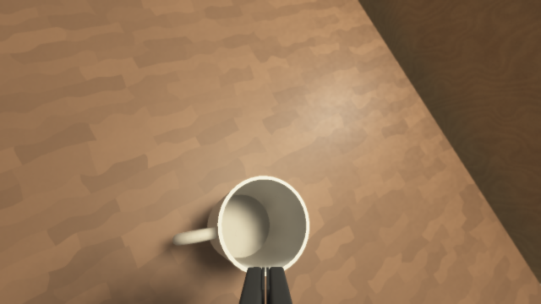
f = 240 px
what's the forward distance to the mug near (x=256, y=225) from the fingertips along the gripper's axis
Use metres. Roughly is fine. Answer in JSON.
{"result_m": 0.18}
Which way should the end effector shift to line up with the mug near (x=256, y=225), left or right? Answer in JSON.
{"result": "left"}
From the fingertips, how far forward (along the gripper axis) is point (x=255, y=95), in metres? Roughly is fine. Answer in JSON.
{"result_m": 0.26}
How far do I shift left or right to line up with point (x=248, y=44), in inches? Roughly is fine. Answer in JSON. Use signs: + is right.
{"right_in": -1}
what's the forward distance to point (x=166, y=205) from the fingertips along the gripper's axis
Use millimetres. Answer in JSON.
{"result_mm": 163}
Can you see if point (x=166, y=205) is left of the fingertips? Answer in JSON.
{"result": true}
